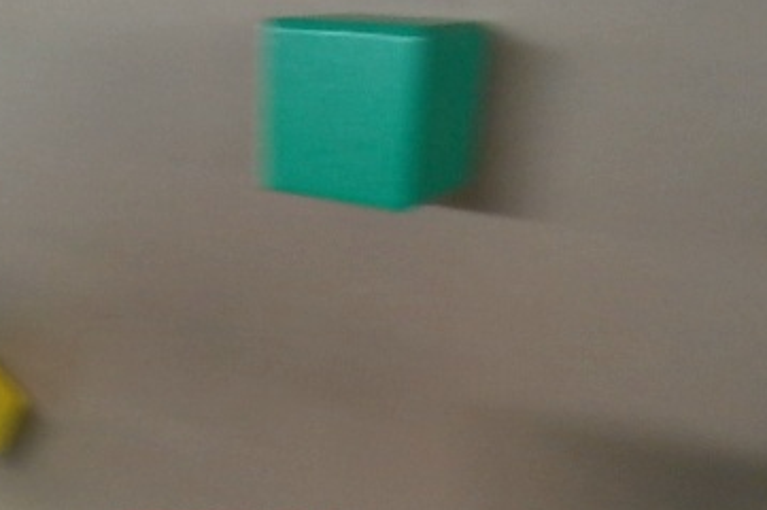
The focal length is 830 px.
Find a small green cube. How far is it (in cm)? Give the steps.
Position in the image: (370, 98)
Endpoints: (369, 204), (376, 19)
Size in pixels = √((376 − 369)² + (204 − 19)²) = 185 px
Physical size ≈ 4.8 cm
Depth = focal length × physical size ÷ size in pixels = 830 × 4.8 ÷ 185 = 21.5 cm
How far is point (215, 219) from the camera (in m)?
0.323
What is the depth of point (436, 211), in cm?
27.6
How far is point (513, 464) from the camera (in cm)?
29.4
